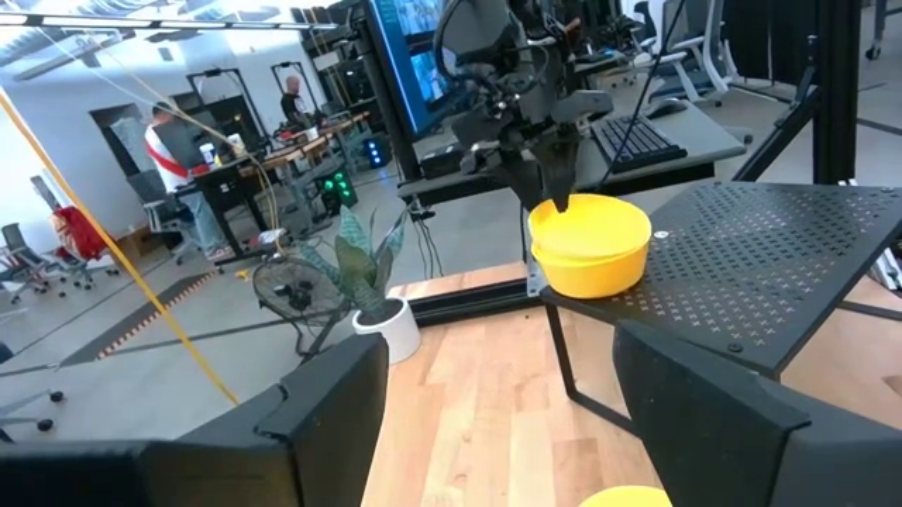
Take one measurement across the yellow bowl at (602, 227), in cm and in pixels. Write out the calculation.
True span ≈ 11.6 cm
Edges: (530, 226), (650, 226)
Span in the image = 650 - 530 = 120 px
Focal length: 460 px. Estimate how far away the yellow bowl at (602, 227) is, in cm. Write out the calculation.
Depth = focal length * true span / span in the image = 460 * 11.6 / 120 = 44.5 cm
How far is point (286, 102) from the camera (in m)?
5.007
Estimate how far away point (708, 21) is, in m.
3.429
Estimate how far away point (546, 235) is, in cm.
46.9
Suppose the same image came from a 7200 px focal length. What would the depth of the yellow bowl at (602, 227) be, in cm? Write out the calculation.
Depth = focal length * true span / span in the image = 7200 * 11.6 / 120 = 696.0 cm
